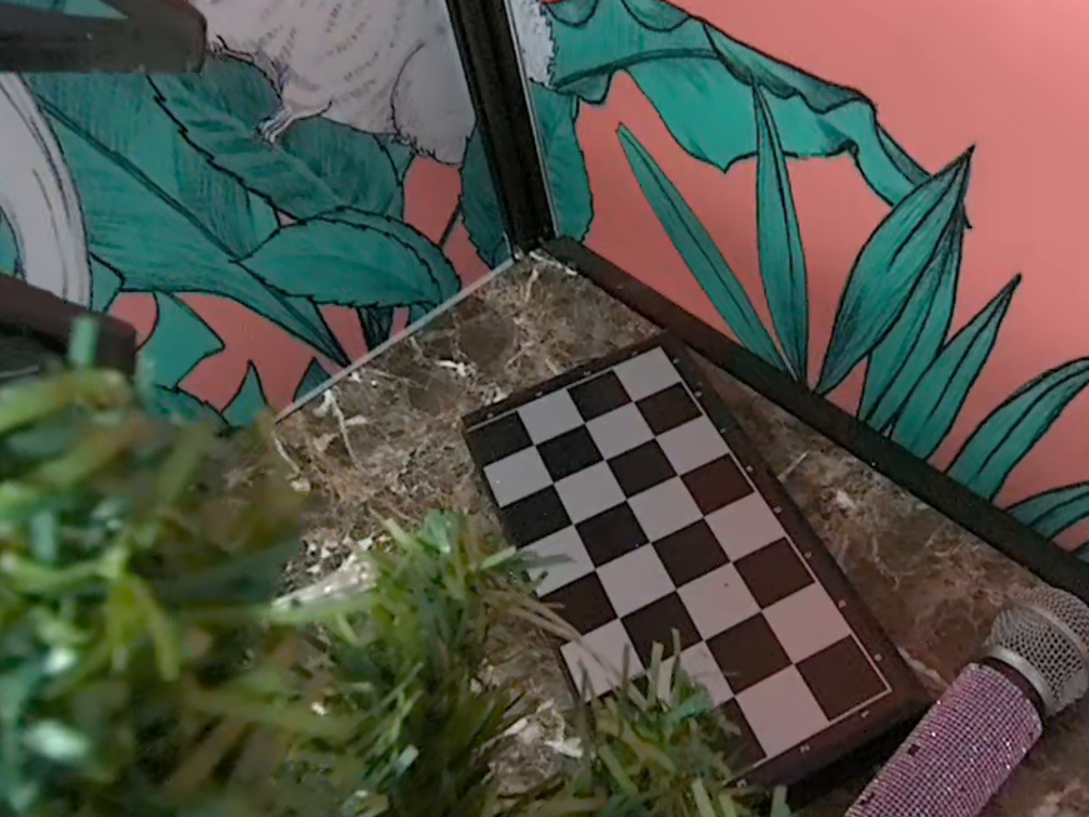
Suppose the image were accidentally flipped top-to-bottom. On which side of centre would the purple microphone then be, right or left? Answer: Right.
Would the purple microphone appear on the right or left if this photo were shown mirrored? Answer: Left.
